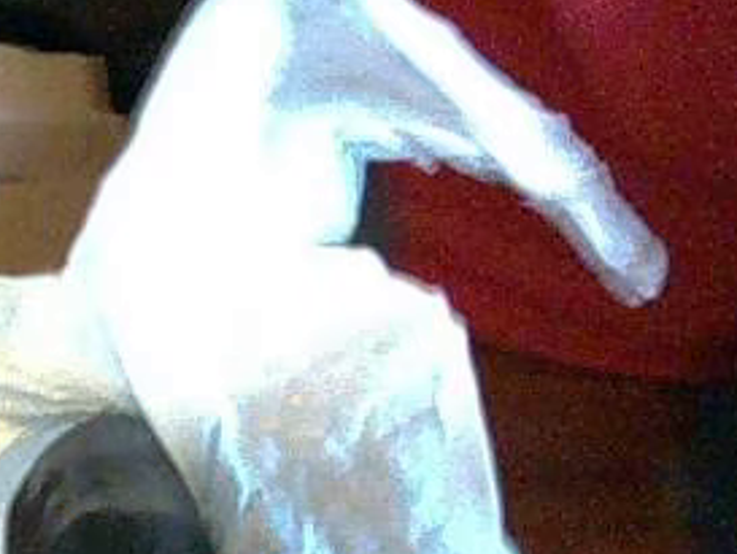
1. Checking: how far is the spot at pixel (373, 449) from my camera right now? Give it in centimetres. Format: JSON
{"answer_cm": 7.2}
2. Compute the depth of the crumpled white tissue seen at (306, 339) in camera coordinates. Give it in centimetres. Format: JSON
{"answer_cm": 8.0}
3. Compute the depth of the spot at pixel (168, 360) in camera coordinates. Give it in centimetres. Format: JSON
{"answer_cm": 7.9}
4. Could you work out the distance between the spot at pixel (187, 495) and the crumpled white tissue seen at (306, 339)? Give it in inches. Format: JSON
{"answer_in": 0.6}
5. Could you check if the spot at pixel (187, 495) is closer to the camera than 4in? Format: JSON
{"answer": true}
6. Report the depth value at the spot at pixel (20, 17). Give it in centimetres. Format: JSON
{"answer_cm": 51.7}
